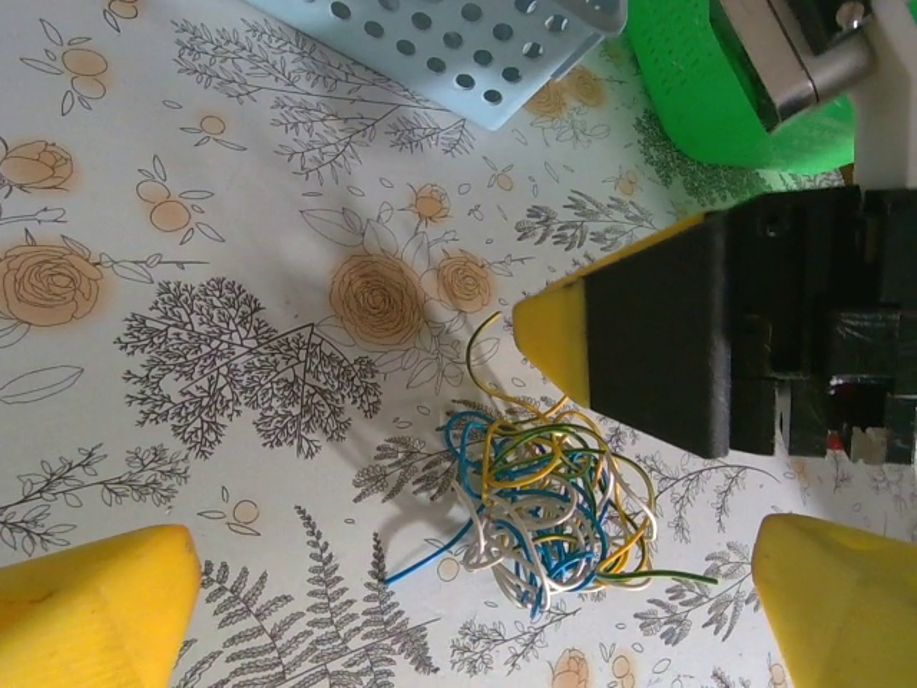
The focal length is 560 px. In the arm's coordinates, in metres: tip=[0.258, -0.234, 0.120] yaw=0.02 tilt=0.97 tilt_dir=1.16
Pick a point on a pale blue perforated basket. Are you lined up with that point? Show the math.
Pale blue perforated basket: pixel (479, 58)
Where the gripper would land if lowered vertically: (305, 565)
Gap right in the image ~ 0.041 m
Gap up in the image ~ 0.199 m
Image right, in the arm's axes = (cos(yaw), sin(yaw)) = (cos(0.02), sin(0.02)) = (1.000, 0.020)
Image up, in the arm's axes = (-sin(yaw), cos(yaw)) = (-0.020, 1.000)
Move = gap right * image right + gap up * image up = 0.041 * (1.000, 0.020) + 0.199 * (-0.020, 1.000) = (0.037, 0.200) m
New position = tip + move = (0.258, -0.234) + (0.037, 0.200) = (0.295, -0.034) m
Length of the move = sqrt(0.037**2 + 0.200**2) = 0.203 m
Lined up (within 0.02 m)? 0.203 >= 0.02, so no
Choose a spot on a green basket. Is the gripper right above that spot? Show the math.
Green basket: pixel (708, 115)
Where the gripper would land if lowered vertically: (305, 565)
Gap right in the image ~ 0.199 m
Gap up in the image ~ 0.244 m
Image right, in the arm's axes = (cos(yaw), sin(yaw)) = (cos(0.02), sin(0.02)) = (1.000, 0.020)
Image up, in the arm's axes = (-sin(yaw), cos(yaw)) = (-0.020, 1.000)
Move = gap right * image right + gap up * image up = 0.199 * (1.000, 0.020) + 0.244 * (-0.020, 1.000) = (0.194, 0.248) m
New position = tip + move = (0.258, -0.234) + (0.194, 0.248) = (0.452, 0.014) m
Length of the move = sqrt(0.194**2 + 0.248**2) = 0.315 m
Lined up (within 0.02 m)? 0.315 >= 0.02, so no
